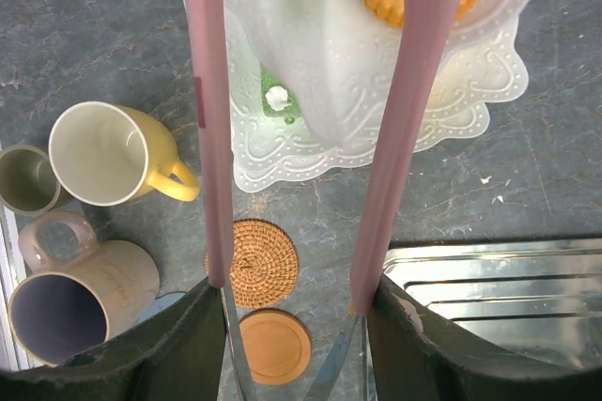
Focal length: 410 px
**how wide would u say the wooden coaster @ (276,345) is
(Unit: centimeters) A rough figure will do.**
7 cm

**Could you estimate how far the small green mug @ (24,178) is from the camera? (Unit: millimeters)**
The camera is 399 mm from the small green mug @ (24,178).

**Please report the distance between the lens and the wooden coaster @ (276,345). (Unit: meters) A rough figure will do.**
The camera is 0.45 m from the wooden coaster @ (276,345).

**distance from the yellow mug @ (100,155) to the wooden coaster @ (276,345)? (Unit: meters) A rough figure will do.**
It comes to 0.26 m.

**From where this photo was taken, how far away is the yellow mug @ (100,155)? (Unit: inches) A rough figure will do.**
Its depth is about 14 in.

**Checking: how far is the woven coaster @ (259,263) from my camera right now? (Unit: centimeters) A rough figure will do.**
Its depth is about 43 cm.

